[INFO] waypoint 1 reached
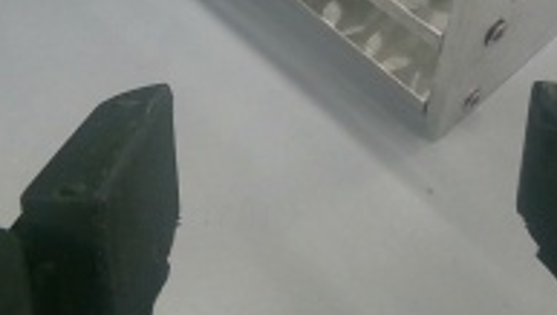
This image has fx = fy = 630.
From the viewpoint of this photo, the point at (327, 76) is 21.4cm away.
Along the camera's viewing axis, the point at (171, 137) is 10.5cm out.
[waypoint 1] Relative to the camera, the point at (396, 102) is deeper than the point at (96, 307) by 13.0cm.
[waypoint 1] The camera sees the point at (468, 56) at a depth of 16.9cm.
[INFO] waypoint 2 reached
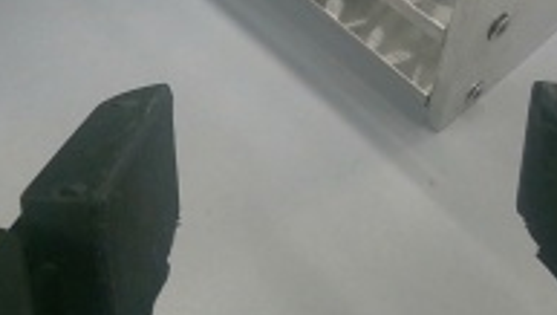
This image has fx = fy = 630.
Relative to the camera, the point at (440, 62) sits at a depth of 17.4cm.
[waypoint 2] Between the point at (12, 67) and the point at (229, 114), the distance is 8.0cm.
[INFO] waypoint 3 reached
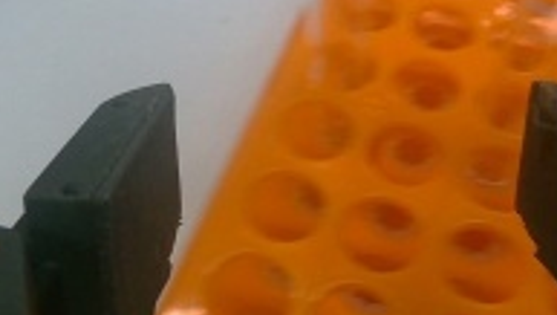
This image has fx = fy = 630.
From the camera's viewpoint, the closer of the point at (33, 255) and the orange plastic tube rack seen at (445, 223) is the point at (33, 255).
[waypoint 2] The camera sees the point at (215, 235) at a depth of 18.6cm.
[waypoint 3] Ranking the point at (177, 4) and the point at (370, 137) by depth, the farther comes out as the point at (177, 4).
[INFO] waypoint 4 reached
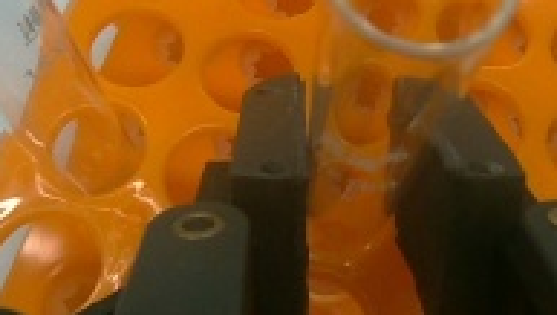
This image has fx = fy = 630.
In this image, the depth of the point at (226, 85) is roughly 12.4cm.
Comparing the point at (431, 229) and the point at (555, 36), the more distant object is the point at (555, 36).
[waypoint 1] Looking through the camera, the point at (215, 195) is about 19.3cm away.
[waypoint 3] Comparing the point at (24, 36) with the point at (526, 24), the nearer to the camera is the point at (526, 24).
